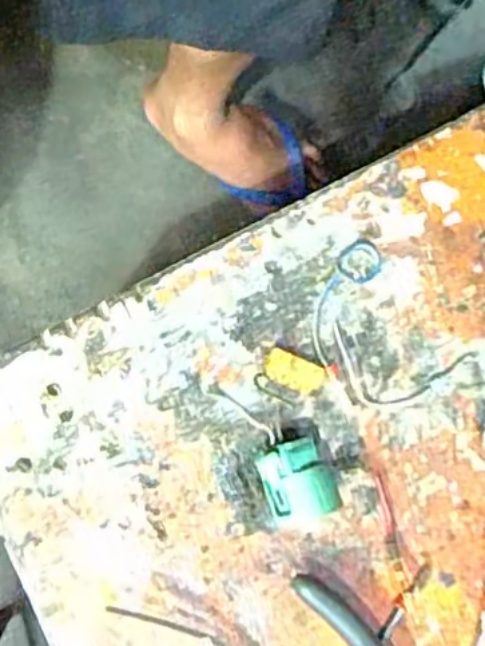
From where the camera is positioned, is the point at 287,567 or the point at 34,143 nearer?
the point at 287,567

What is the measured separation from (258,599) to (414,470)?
8.2cm

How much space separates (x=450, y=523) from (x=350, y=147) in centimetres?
61.8

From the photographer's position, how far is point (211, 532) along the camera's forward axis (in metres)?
0.311

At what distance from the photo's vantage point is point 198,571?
12.10 inches

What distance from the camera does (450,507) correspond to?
1.090 ft

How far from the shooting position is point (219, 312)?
0.322m

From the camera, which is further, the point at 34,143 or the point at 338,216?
the point at 34,143

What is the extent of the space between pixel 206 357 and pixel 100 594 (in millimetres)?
99

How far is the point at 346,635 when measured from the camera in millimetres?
305

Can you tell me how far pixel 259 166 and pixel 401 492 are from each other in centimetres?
50.5

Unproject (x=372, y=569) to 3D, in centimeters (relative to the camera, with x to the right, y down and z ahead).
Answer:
(4.7, 9.4, 32.2)

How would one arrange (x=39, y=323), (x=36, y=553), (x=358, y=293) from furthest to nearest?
(x=39, y=323)
(x=358, y=293)
(x=36, y=553)

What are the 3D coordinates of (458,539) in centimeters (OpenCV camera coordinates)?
(8.2, 8.3, 33.1)

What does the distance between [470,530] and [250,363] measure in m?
0.108

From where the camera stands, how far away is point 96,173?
0.812m

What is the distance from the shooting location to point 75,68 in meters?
0.806

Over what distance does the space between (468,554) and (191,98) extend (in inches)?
19.60

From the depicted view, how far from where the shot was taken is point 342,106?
88.1cm

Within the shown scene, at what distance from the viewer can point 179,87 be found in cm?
70.2

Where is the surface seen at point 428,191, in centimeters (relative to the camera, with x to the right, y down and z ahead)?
(8.1, -6.1, 34.8)

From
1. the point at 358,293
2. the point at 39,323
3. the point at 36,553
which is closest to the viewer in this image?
the point at 36,553
